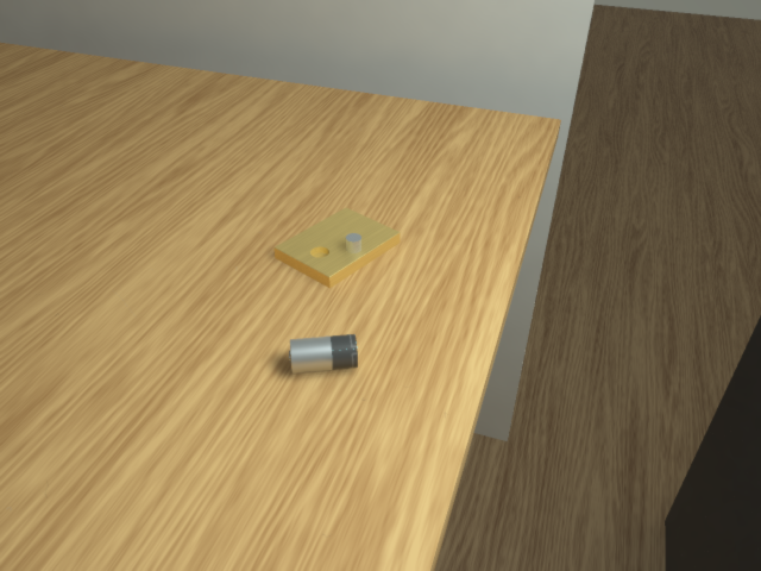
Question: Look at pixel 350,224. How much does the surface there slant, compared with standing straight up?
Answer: 90°

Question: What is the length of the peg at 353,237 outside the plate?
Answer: 0.5 inches

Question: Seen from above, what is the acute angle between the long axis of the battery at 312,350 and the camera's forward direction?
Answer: 81°

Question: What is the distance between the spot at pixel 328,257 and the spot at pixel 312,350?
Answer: 5.5 inches

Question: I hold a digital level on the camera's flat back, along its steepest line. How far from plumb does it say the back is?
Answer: 37°

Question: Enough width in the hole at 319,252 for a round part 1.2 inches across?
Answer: no

